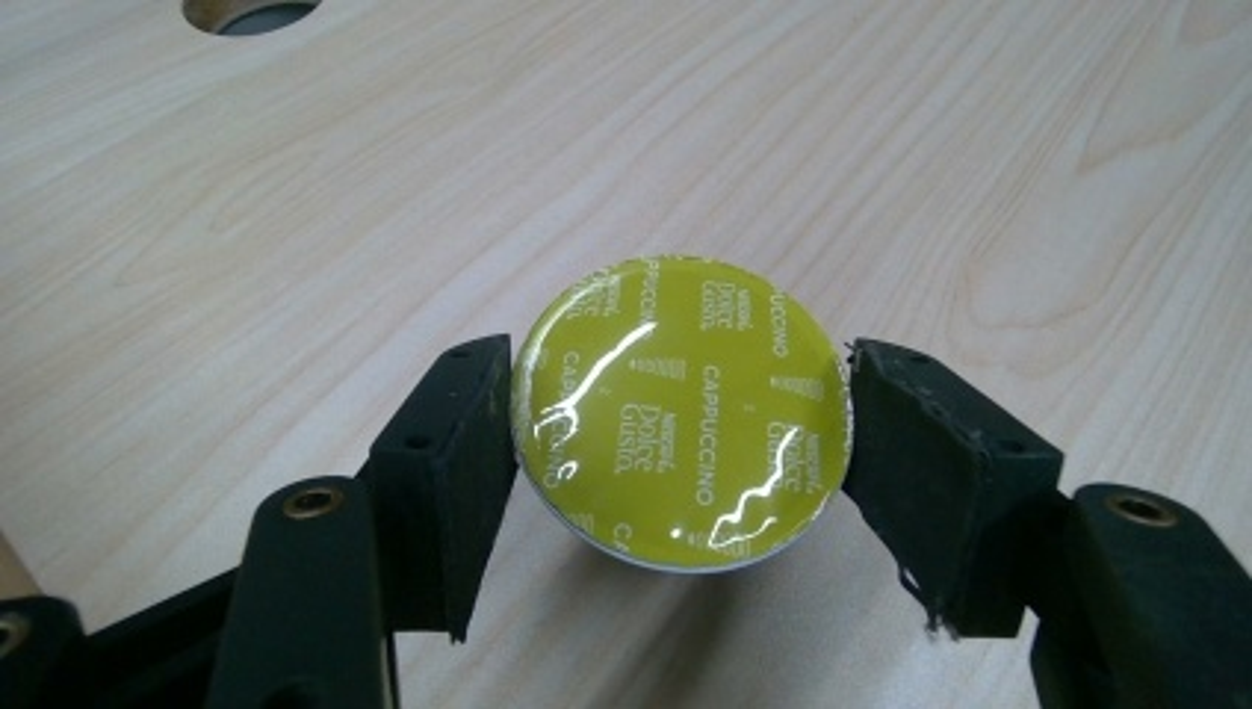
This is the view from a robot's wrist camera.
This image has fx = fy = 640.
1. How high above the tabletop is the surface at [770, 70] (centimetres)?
Measured up from the tabletop, the surface at [770, 70] is at 0.0 cm.
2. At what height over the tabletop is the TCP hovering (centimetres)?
To bring its tips level with the tabletop, the hand must descend 3.1 cm.
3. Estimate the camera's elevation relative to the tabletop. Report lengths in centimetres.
The lens's height over the tabletop is 13.3 cm.
